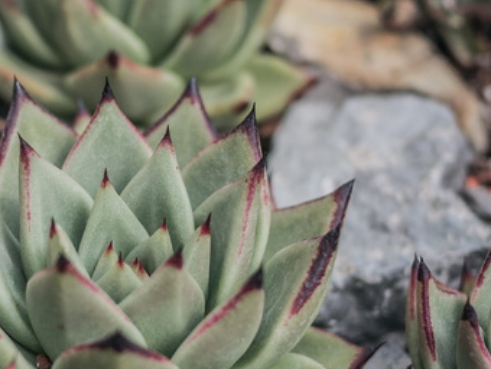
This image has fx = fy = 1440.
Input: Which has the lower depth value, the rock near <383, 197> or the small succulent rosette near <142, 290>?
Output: The small succulent rosette, it seems.
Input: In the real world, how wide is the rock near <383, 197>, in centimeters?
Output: 6.9 cm wide.
